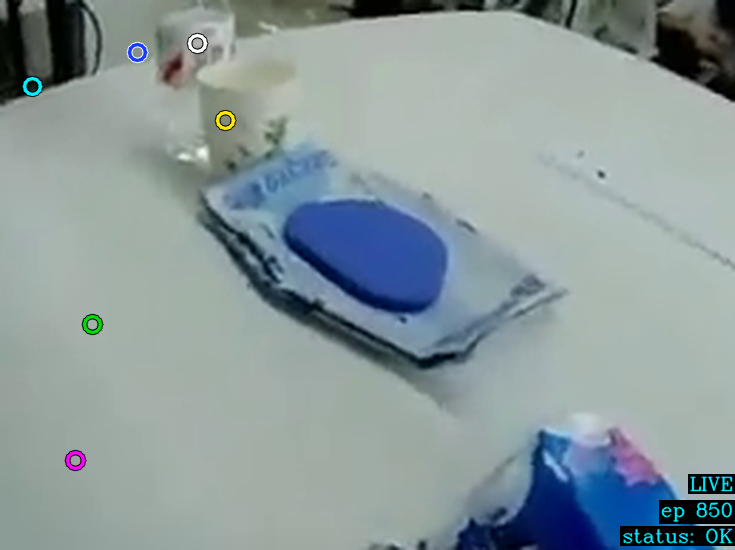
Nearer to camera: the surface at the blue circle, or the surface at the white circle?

The surface at the white circle

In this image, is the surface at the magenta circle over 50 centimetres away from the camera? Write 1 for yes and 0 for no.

0

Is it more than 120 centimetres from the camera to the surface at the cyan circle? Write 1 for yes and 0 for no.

1

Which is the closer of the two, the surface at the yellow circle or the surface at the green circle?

The surface at the green circle

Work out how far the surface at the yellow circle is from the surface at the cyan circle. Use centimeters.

152.7 centimetres

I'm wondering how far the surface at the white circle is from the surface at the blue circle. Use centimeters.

183.5 centimetres

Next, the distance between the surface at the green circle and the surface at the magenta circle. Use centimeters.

9.2 centimetres

